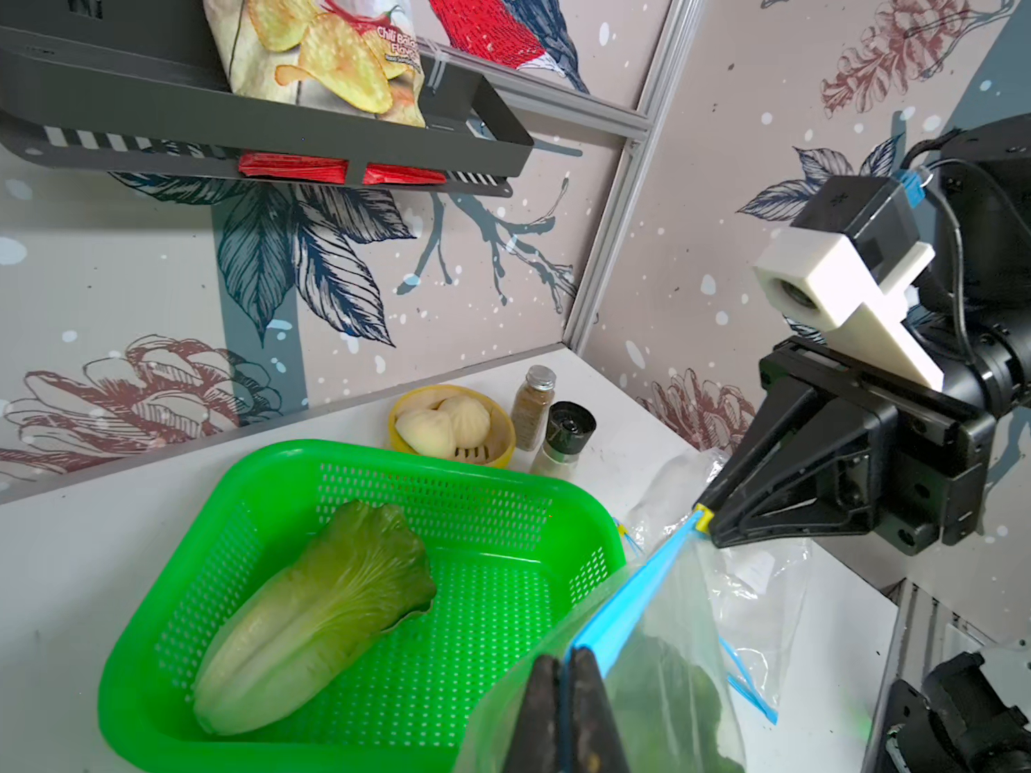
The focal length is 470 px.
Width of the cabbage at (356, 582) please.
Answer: Somewhere near 8.6 cm.
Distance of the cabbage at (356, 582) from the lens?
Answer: It's 36.7 cm away.
